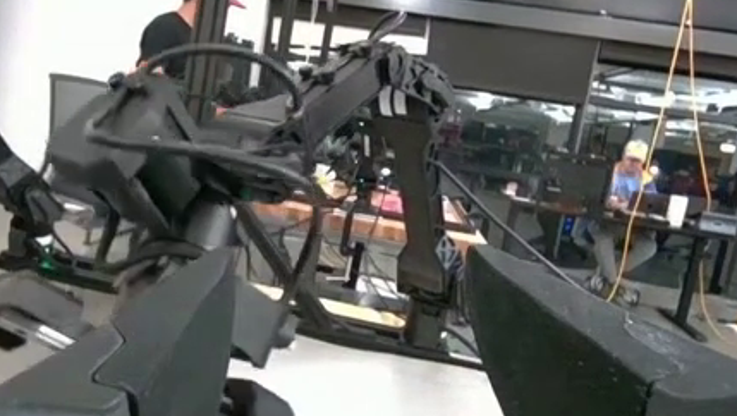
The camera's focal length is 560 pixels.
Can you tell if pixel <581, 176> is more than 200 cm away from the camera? Yes.
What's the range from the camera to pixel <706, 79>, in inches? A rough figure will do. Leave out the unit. 169
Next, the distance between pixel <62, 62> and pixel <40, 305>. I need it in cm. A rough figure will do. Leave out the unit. 410
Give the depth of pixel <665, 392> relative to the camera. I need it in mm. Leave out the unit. 61
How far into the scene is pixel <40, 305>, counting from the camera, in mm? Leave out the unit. 239
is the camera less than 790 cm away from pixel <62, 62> Yes.
